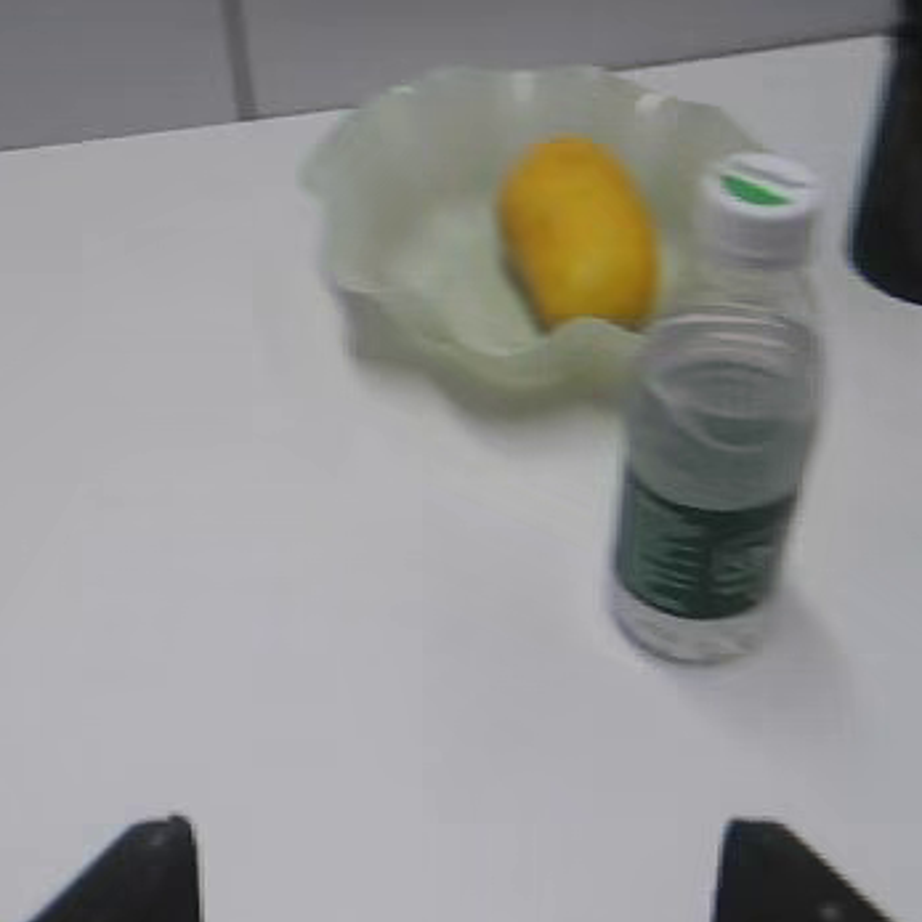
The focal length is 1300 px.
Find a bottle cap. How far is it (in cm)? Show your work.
Location: (761, 200)
Edge pixels: (699, 201), (814, 218)
Size in pixels = sqrt((814 - 699)^2 + (218 - 201)^2) = 116 px
True size ≈ 2.9 cm
Distance from the camera = focal length * true size / size in pixels = 1300 * 2.9 / 116 = 32.5 cm
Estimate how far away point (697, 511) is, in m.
0.389
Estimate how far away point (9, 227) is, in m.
0.619
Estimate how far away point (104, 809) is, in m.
0.400
